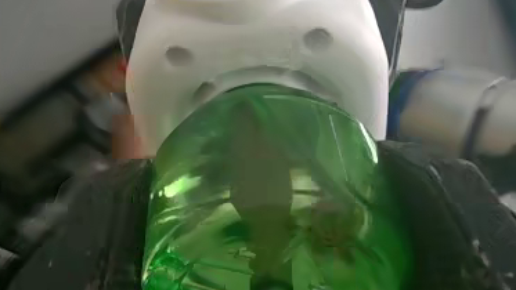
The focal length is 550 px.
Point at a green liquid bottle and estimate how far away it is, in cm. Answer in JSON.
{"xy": [280, 250], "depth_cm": 8.2}
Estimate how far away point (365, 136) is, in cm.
9.3
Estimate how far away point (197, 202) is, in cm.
8.2
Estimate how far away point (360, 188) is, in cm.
8.1
